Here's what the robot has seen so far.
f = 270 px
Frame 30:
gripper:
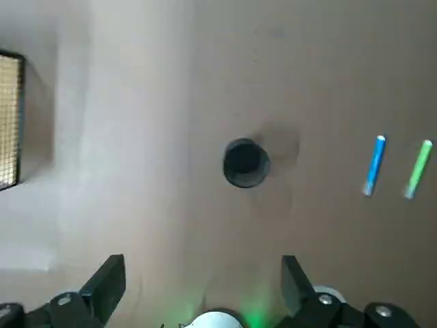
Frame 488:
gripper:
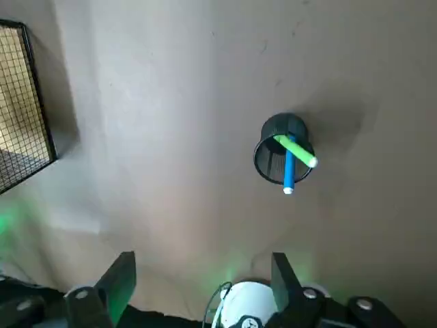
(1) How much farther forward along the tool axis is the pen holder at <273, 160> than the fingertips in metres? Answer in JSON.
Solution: {"result_m": 0.329}
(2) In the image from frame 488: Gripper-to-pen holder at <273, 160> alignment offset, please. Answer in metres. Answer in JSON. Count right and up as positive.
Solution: {"right_m": 0.106, "up_m": 0.026}
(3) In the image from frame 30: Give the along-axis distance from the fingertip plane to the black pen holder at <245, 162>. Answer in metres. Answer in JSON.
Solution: {"result_m": 0.439}
